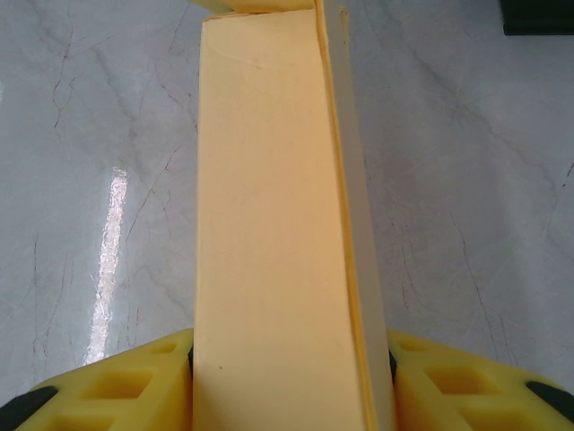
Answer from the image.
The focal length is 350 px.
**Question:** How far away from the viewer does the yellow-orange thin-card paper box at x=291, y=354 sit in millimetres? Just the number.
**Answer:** 69

